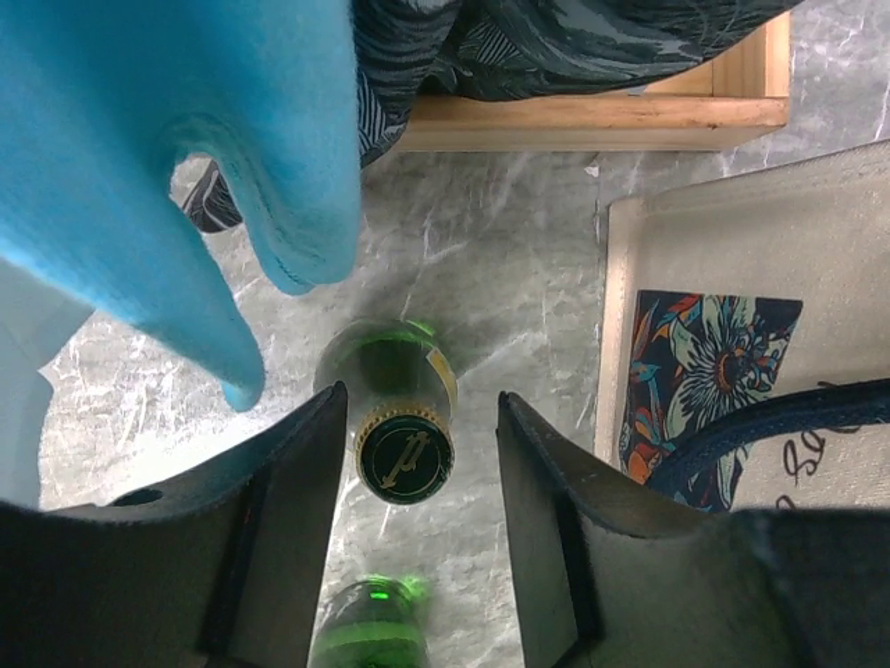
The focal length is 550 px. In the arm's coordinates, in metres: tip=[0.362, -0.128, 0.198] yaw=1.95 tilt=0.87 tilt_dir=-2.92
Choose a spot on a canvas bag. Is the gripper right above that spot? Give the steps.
Canvas bag: at (748, 295)
Spot straight below the gripper: (419, 399)
Error right in the image ≈ 0.144 m
Error up in the image ≈ 0.034 m
Image right, in the arm's axes = (cos(yaw), sin(yaw)) = (cos(1.95), sin(1.95)) = (-0.370, 0.929)
Image up, in the arm's axes = (-sin(yaw), cos(yaw)) = (-0.929, -0.370)
Move = error right * image right + error up * image up = 0.144 * (-0.370, 0.929) + 0.034 * (-0.929, -0.370) = (-0.085, 0.121) m
Target = tip + move = (0.362, -0.128) + (-0.085, 0.121) = (0.277, -0.007) m
Length of the move = sqrt((-0.085)^2 + 0.121^2) = 0.148 m
Lined up (within 0.02 m)? 0.148 >= 0.02, so no
